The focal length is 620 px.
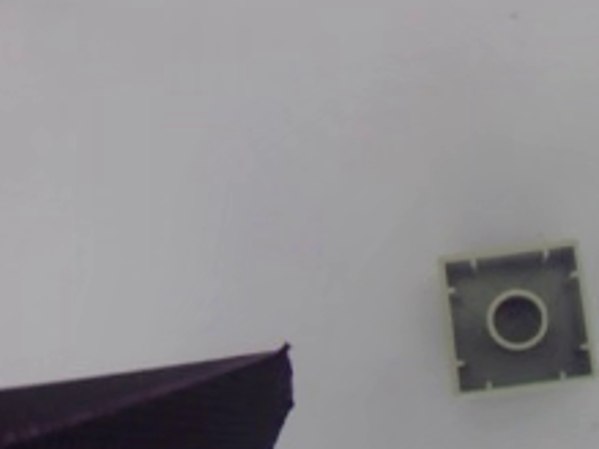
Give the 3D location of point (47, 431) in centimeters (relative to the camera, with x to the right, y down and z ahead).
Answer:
(-2.5, 1.9, 5.4)

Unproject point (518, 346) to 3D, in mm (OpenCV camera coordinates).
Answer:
(48, 28, 131)

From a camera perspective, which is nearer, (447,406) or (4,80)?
(447,406)

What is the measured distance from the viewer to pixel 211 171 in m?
0.184

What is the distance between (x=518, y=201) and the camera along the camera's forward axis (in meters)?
0.153

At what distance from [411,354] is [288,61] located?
0.093m

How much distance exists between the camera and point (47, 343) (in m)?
0.193

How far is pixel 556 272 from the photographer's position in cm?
13.3

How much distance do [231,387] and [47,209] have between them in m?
0.142

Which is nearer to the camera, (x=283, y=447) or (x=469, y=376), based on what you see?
(x=469, y=376)

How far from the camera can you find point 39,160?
0.210m

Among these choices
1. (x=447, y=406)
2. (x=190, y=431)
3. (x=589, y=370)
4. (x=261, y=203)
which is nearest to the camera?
(x=190, y=431)

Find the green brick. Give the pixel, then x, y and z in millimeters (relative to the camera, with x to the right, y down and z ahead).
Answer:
(515,318), at (48, 22, 134)

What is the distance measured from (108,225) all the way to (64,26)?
86mm

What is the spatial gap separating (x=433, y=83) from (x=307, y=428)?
10.0cm

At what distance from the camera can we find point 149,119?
0.197m

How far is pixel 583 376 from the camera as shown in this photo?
126mm

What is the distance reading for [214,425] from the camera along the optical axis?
0.084m
